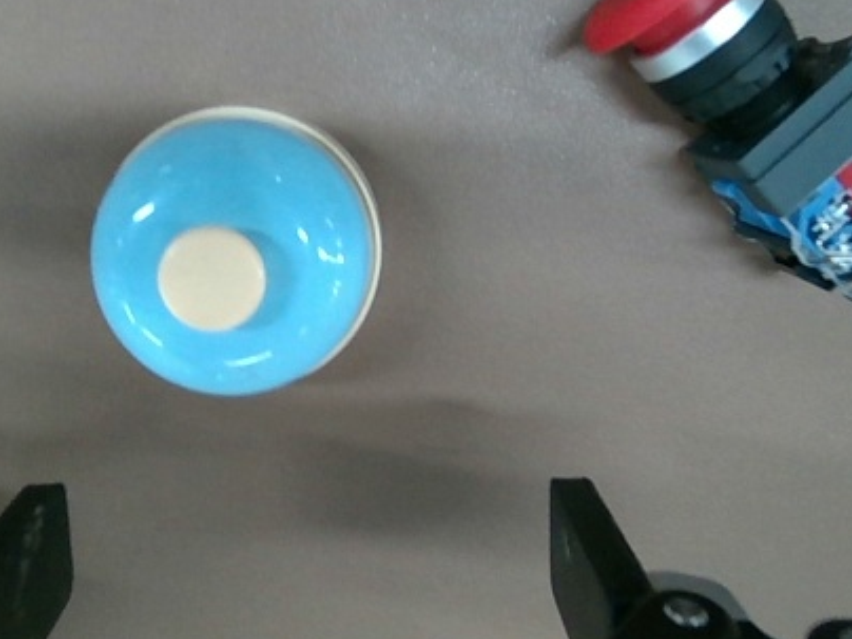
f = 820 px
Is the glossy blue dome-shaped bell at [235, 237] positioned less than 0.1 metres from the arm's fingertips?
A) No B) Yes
B
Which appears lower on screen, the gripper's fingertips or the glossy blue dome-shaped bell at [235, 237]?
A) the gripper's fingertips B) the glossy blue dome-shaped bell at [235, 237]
A
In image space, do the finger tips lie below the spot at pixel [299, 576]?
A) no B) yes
A
